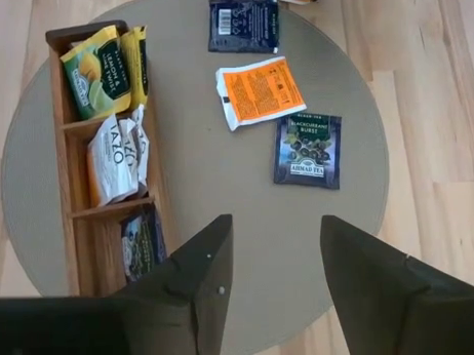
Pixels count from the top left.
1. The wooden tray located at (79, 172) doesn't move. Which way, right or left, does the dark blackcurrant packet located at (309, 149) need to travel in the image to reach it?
left
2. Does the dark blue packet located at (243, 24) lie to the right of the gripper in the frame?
no
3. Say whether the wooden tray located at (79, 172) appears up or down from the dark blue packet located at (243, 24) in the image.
down
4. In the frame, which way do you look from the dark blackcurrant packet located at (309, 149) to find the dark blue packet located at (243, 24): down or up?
up
